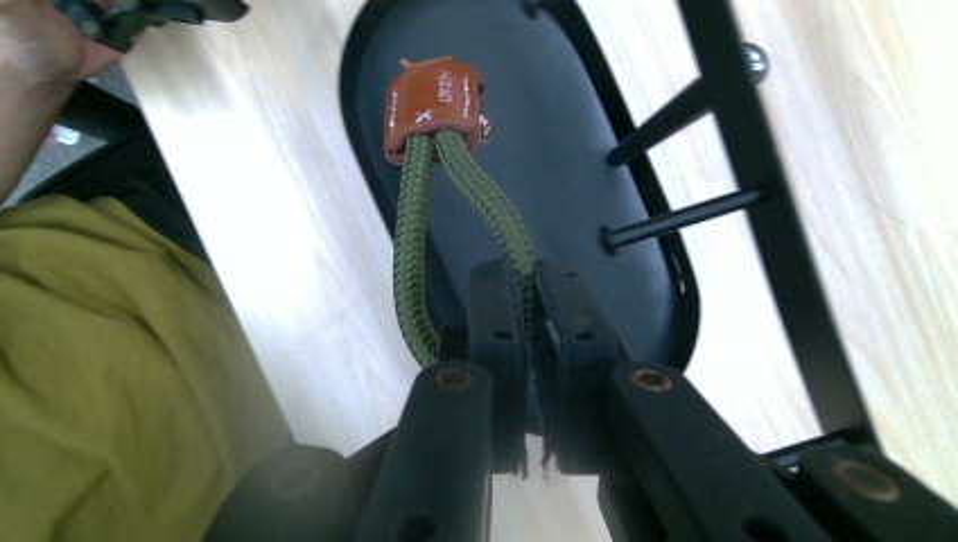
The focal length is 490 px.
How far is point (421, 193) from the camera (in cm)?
13.2
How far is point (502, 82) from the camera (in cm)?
30.3
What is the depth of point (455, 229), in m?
0.317
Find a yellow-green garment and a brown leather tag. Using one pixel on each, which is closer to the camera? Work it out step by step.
Yellow-green garment: pixel (141, 421), depth ≈ 36.5 cm
Brown leather tag: pixel (434, 91), depth ≈ 15.0 cm
Depths: 15.0 < 36.5
Answer: brown leather tag
